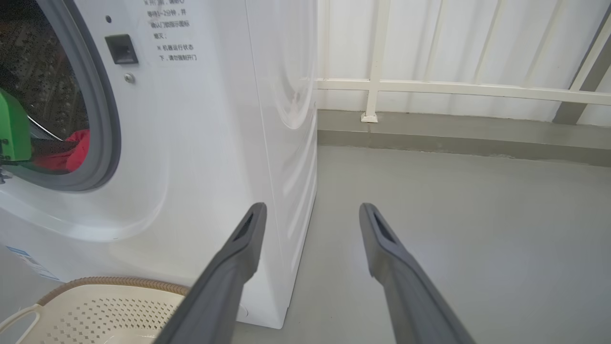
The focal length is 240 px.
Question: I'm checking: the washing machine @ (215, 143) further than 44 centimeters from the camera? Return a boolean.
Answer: false

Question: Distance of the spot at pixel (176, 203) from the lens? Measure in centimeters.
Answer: 26.0 centimeters

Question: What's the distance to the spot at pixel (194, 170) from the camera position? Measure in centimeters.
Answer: 22.6 centimeters

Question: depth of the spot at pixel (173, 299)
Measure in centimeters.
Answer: 38.0 centimeters

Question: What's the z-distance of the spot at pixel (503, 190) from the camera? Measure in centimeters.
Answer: 78.7 centimeters

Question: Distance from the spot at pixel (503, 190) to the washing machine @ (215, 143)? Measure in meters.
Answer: 0.959 meters

